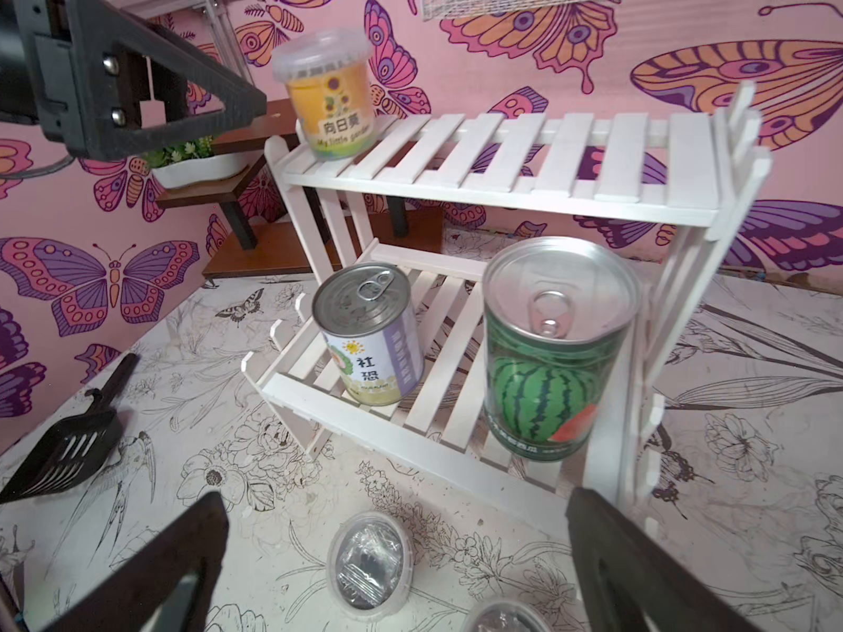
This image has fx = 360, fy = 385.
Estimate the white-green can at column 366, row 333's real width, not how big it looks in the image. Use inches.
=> 2.6 inches
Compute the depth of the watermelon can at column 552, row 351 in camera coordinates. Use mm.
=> 166 millimeters
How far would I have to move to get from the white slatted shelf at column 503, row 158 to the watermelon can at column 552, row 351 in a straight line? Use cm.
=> 12.2 centimeters
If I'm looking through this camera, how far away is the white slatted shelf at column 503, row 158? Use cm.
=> 22.5 centimeters
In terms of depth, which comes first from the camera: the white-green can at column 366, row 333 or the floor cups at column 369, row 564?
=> the white-green can
